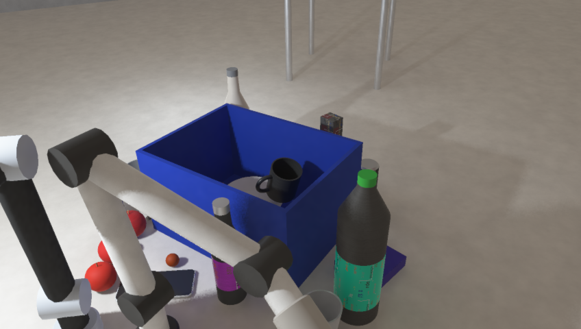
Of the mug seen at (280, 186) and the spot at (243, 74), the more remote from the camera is the spot at (243, 74).
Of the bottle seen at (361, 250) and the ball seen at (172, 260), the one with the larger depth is the ball.
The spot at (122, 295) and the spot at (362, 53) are 179.3 centimetres apart.
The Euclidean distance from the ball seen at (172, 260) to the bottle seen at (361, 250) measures 43.7 centimetres.
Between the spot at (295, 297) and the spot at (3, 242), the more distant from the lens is the spot at (3, 242).
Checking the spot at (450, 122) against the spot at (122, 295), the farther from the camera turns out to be the spot at (450, 122).
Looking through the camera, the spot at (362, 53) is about 218.5 centimetres away.
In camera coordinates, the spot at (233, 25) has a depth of 269.9 centimetres.
